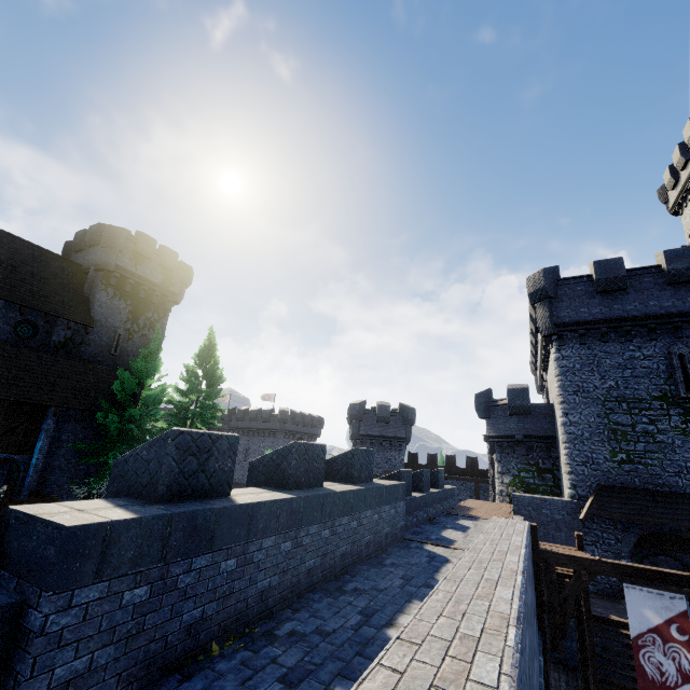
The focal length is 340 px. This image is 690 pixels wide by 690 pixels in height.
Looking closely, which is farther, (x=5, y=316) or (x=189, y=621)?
(x=5, y=316)

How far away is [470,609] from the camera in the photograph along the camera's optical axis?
12.0ft

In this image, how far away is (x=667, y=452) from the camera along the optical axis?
16.2 m

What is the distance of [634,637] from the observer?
7906 mm

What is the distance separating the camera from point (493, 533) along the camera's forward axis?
25.3ft

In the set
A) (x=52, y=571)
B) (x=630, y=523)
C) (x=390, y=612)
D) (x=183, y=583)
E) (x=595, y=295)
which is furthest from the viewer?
(x=595, y=295)

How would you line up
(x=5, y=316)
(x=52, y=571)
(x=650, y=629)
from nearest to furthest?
1. (x=52, y=571)
2. (x=650, y=629)
3. (x=5, y=316)

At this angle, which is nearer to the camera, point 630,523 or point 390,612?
point 390,612

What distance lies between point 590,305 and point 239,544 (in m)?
21.4

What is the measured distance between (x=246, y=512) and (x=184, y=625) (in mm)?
1405

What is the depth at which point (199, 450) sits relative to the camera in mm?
5254

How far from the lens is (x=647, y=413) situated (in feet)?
55.8

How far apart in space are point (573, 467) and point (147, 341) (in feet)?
104

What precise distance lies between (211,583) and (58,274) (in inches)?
1183

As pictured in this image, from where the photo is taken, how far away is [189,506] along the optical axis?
4.56 meters

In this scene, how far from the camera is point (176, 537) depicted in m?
4.13

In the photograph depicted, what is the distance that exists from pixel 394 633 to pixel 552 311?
1966cm

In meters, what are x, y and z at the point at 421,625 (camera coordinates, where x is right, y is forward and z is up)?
(0.71, 3.22, -2.62)

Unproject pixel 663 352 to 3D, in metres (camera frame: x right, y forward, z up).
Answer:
(16.09, 17.42, -0.35)

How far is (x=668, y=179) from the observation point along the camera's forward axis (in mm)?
30906

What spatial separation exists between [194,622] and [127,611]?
1020 millimetres

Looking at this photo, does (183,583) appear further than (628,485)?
No

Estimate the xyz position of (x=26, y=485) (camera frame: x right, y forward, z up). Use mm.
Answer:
(-17747, 19219, -7838)
